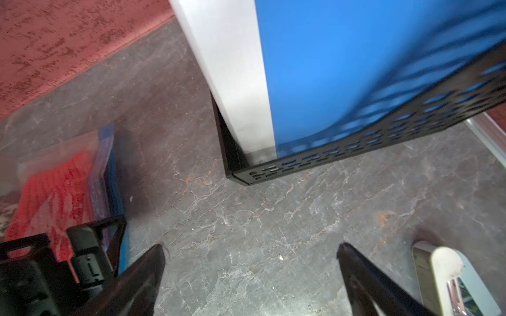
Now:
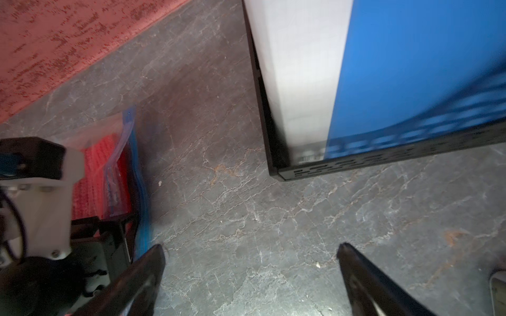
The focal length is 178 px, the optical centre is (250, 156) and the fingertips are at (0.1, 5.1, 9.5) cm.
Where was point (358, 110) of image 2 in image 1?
[292, 119]
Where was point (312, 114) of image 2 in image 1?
[256, 123]
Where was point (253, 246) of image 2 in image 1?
[223, 248]
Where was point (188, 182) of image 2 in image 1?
[160, 195]
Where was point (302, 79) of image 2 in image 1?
[240, 96]
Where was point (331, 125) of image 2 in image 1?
[274, 131]
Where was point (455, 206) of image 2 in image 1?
[383, 192]
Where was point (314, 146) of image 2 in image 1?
[266, 151]
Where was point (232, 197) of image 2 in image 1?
[202, 205]
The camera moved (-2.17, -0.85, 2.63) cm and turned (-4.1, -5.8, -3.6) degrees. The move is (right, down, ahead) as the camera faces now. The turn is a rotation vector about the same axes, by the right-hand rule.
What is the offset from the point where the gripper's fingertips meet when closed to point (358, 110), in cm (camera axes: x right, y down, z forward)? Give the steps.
In image 1: (292, 119)
Lens distortion: small
Without the rotation = (292, 119) rotated by (4.1, 5.8, 3.6) degrees = (315, 108)
Shift in x = 315 - 358 = -43 px
Pixels from centre = 315 - 250 = 65 px
Depth = (focal length * move right - pixels from centre * move ahead) / shift = (178 * (-2.17) - 65 * 2.63) / (-43) = (-386.26 - 170.95) / (-43) = -557.21 / (-43) = 13.0 cm
Right of the camera: about 8.0 cm
Down from the camera: about -3.1 cm
From the fingertips = (right, down, depth) - fingertips = (8.0, -3.1, 13.0) - (0.1, 5.1, 9.5) = (7.9, -8.2, 3.5) cm
Would the fingertips close on that exact spot? no
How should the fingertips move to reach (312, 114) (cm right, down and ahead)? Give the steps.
In image 1: (256, 123)
Lens distortion: small
Without the rotation = (256, 123) rotated by (4.1, 5.8, 3.6) degrees = (277, 110)
Shift in x = 277 - 312 = -35 px
Pixels from centre = 277 - 250 = 27 px
Depth = (focal length * move right - pixels from centre * move ahead) / shift = (178 * (-2.17) - 27 * 2.63) / (-35) = (-386.26 - 71.01) / (-35) = -457.27 / (-35) = 13.1 cm
Right of the camera: about 4.6 cm
Down from the camera: about -2.9 cm
From the fingertips = (right, down, depth) - fingertips = (4.6, -2.9, 13.1) - (0.1, 5.1, 9.5) = (4.5, -8.0, 3.6) cm
Would the fingertips close on that exact spot? no
